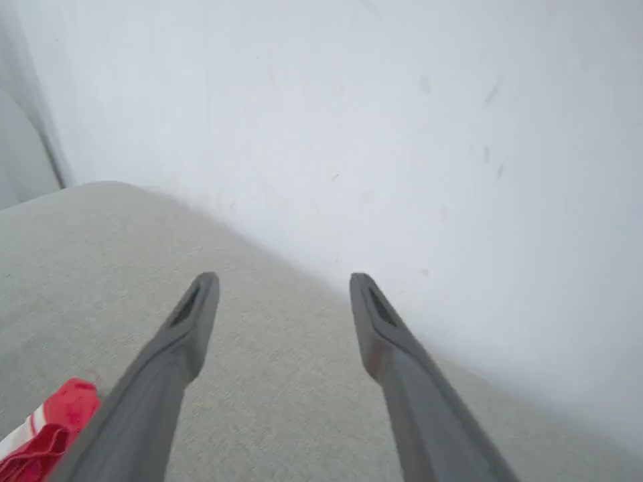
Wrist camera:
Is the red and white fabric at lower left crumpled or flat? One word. Crumpled
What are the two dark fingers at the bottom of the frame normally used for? They're used to grasp and hold objects.
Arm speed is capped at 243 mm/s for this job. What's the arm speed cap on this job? The arm speed is capped at 243 mm/s.
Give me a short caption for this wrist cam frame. Open gripper over a grey surface
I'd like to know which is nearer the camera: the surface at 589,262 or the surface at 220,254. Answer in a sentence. Of the surface at 589,262 and the surface at 220,254, the camera is closer to the surface at 589,262.
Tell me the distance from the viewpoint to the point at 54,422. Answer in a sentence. The estimated depth of the point at 54,422 from the camera is 22.3cm.
